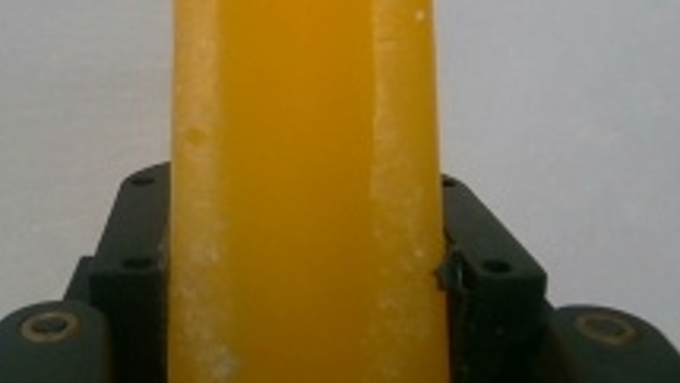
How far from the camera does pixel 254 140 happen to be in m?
0.083

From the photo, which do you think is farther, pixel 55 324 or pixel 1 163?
pixel 1 163

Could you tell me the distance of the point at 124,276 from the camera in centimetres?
7.8

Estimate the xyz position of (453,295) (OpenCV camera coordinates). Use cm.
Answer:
(1.3, 1.3, 8.4)

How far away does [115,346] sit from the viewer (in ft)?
0.260

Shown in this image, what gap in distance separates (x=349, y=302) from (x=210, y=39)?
0.037 metres

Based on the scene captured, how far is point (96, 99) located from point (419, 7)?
85 millimetres

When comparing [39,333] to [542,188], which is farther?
[542,188]

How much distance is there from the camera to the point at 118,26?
0.153 meters

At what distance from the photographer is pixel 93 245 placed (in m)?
0.140

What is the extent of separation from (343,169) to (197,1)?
0.094 ft

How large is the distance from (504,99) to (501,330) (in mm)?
97

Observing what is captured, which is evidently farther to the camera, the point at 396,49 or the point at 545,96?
the point at 545,96

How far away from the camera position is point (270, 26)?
87 millimetres

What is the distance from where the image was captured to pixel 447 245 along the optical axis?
3.50 inches

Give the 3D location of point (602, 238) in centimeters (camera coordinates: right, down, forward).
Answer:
(6.0, 1.1, 16.7)

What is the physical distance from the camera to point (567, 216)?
16.6 centimetres
